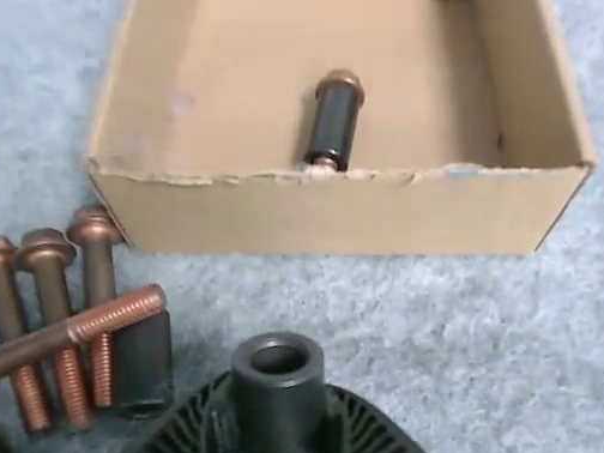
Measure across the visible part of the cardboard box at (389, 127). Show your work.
Physical span ≈ 15.3 cm
Opposite edges: (94, 127), (587, 127)
Span in the image = 587 - 94 = 493 px
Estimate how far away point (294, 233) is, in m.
0.191
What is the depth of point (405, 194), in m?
0.170
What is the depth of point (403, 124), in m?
0.238
